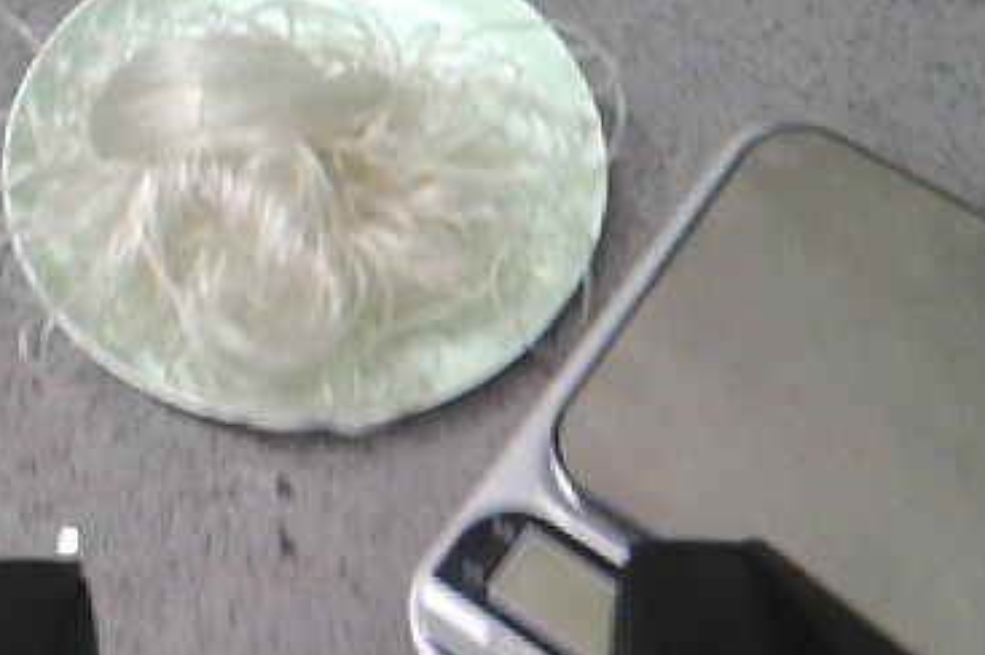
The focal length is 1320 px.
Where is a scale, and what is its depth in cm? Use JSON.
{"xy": [844, 430], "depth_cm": 35.0}
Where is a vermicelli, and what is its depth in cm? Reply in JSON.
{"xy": [283, 189], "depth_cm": 33.7}
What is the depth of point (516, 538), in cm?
34.9
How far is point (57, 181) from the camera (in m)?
0.385
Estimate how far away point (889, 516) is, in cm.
34.0
